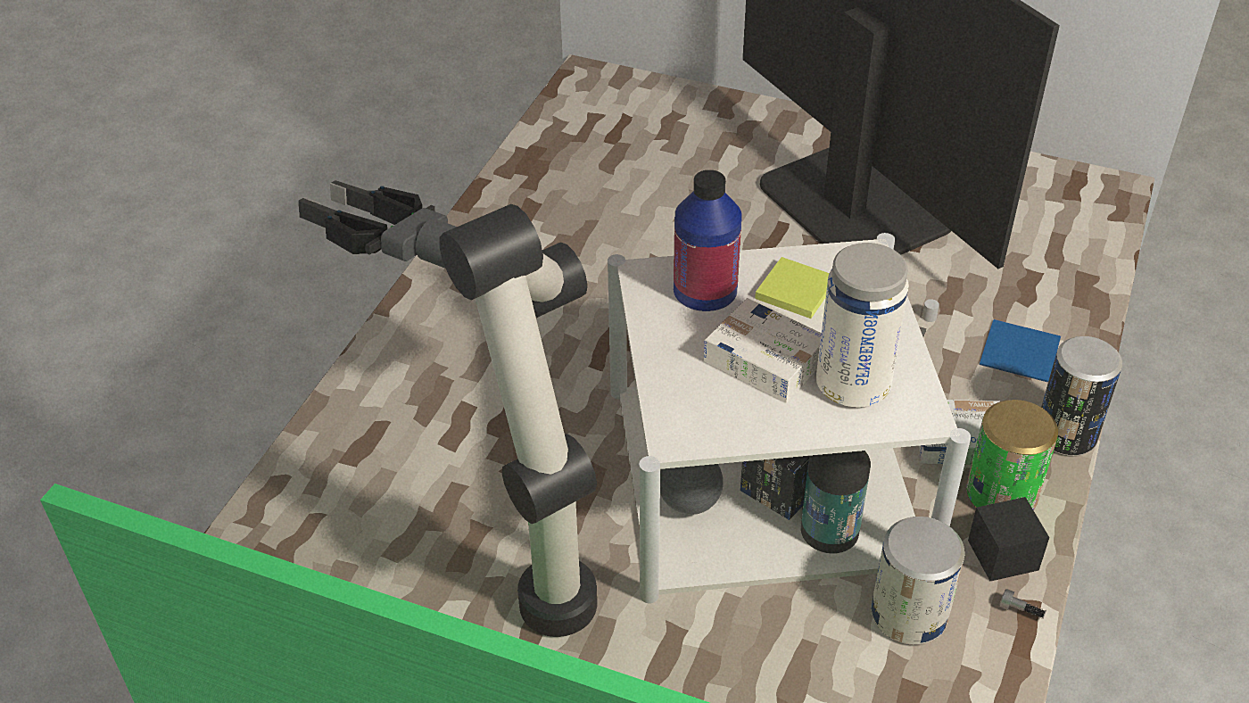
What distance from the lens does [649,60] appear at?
2053mm

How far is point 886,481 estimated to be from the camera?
4.899 ft

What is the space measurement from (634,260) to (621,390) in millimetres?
184

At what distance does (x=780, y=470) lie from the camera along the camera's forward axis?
1418mm

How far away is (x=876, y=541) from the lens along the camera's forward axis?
1437 millimetres

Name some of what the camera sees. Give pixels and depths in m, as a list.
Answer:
- monitor (906, 114): 1.661 m
- jar (862, 324): 1.230 m

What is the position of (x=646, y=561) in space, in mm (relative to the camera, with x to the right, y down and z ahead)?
(21, 200, 1349)

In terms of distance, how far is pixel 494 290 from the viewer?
1.140m

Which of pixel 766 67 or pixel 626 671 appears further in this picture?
pixel 766 67

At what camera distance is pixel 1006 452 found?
1395mm

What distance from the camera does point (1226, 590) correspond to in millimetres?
2245

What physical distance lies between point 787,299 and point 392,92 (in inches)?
81.03

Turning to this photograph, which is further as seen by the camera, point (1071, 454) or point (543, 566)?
point (1071, 454)

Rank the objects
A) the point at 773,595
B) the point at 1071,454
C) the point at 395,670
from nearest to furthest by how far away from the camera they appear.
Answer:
the point at 395,670 → the point at 773,595 → the point at 1071,454

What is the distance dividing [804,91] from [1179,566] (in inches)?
41.28

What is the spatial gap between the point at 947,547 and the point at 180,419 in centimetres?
164.3

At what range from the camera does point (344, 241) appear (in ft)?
4.724

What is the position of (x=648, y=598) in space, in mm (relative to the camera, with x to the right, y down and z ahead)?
(23, 241, 1389)
